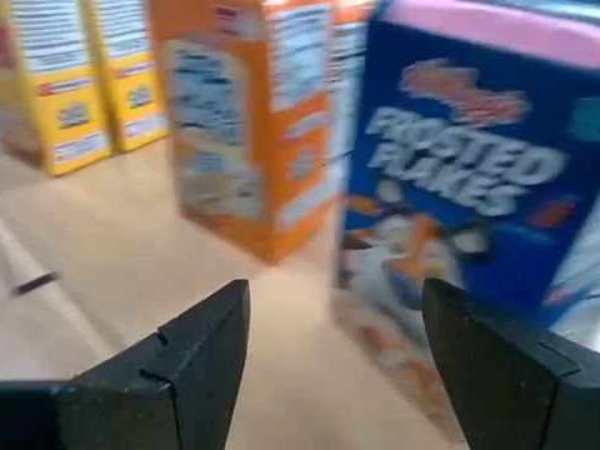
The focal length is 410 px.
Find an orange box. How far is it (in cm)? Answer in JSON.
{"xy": [240, 49], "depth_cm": 14.9}
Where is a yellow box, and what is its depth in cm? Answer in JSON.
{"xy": [21, 35], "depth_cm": 21.7}
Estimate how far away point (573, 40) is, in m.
0.072
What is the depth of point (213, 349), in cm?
7.6
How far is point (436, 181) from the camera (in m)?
0.103
